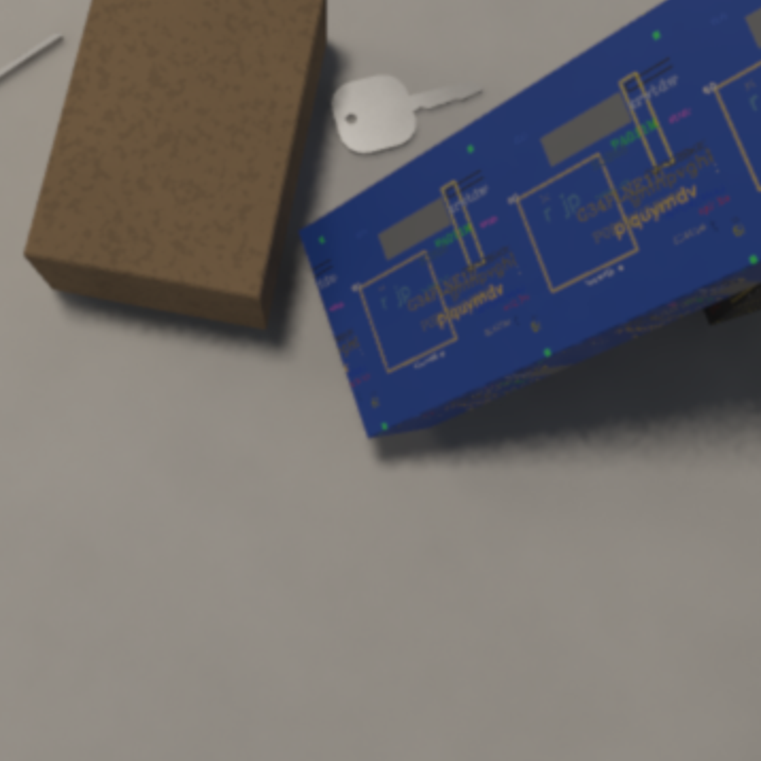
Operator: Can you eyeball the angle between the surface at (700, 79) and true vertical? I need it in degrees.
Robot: 46°
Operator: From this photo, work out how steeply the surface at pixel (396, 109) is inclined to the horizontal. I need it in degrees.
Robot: 0°
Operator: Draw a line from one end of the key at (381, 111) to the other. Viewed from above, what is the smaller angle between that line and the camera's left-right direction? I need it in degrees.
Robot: 16°
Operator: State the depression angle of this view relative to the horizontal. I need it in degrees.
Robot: 79°
